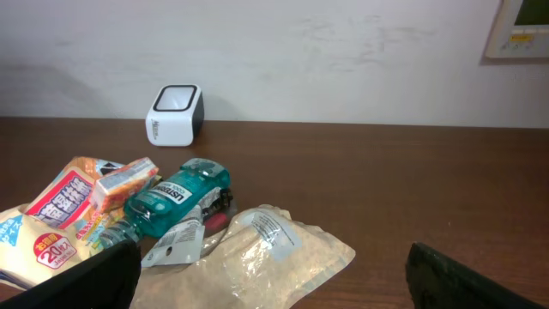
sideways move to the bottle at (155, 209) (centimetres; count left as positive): 13.6
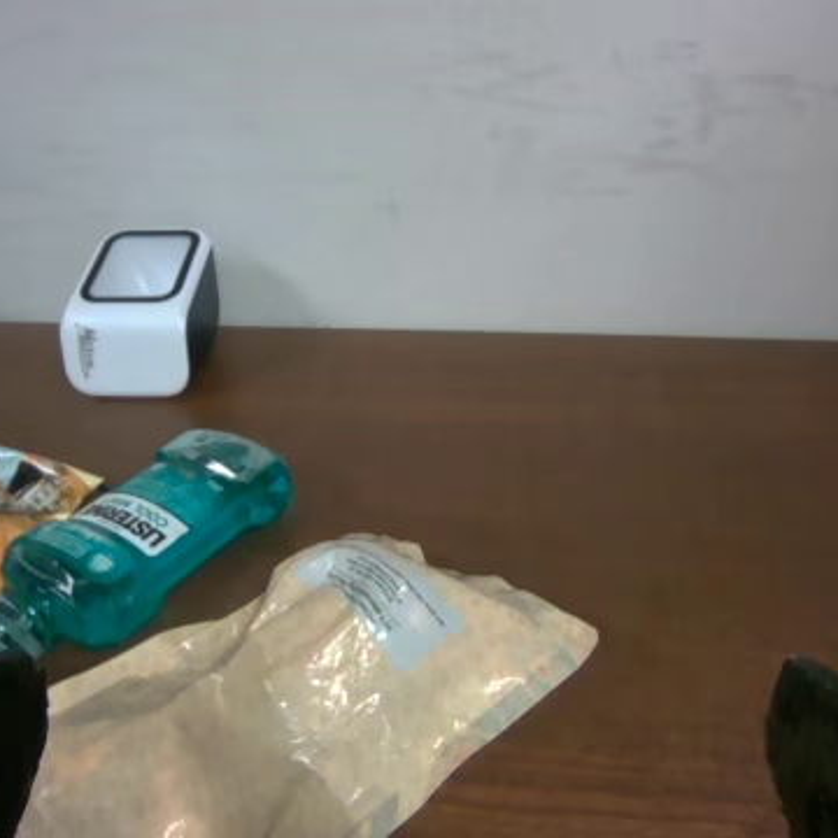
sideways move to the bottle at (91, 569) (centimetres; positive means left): 13.4
